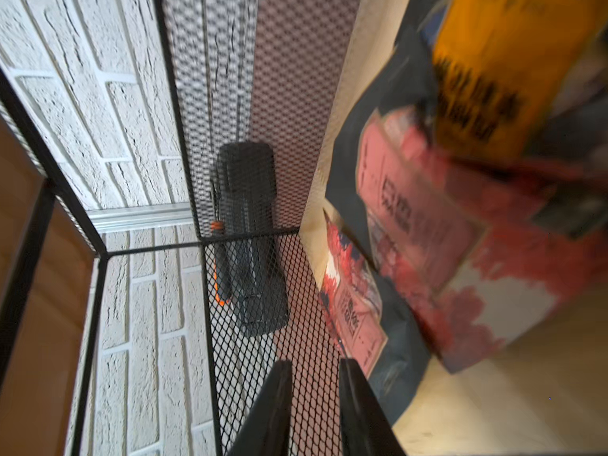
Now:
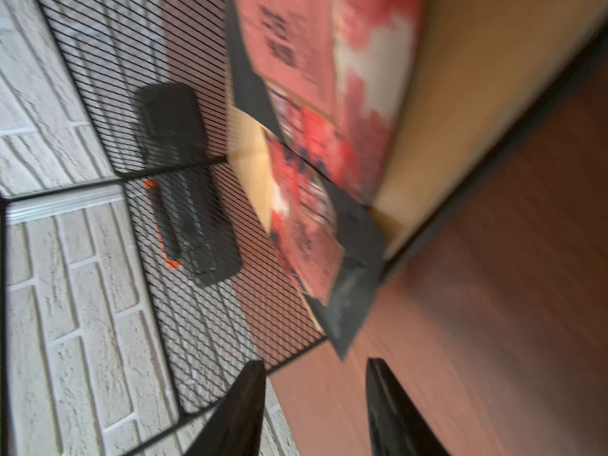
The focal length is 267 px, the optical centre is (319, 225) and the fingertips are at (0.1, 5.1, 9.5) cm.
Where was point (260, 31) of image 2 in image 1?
[379, 187]
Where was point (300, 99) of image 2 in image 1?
[401, 248]
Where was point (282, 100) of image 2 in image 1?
[380, 231]
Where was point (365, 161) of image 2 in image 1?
[459, 347]
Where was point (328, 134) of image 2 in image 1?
[423, 293]
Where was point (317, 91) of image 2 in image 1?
[424, 262]
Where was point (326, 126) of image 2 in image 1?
[424, 287]
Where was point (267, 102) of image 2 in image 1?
[363, 219]
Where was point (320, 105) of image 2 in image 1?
[422, 271]
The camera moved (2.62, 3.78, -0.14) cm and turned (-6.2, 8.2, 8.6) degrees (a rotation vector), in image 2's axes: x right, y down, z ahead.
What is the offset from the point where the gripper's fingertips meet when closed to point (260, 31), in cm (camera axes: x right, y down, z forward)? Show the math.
Match in image 1: (379, 187)
Lens distortion: small, but non-square pixels can throw off triangulation
Depth by eye ≈ 9.5 cm
Right of the camera ≈ -2.1 cm
Down from the camera ≈ -6.5 cm
Offset = (right, down, depth) - fingertips = (-2.1, -6.5, 9.5) - (0.1, 5.1, 9.5) = (-2.2, -11.6, 0.0) cm
Would the fingertips close on that exact spot? no
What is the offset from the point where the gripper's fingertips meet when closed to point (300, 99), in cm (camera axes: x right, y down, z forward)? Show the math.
Match in image 1: (401, 248)
Lens distortion: small, but non-square pixels can throw off triangulation
Depth by eye ≈ 9.7 cm
Right of the camera ≈ -0.7 cm
Down from the camera ≈ -4.3 cm
Offset = (right, down, depth) - fingertips = (-0.7, -4.3, 9.7) - (0.1, 5.1, 9.5) = (-0.8, -9.4, 0.2) cm
Would the fingertips close on that exact spot? no
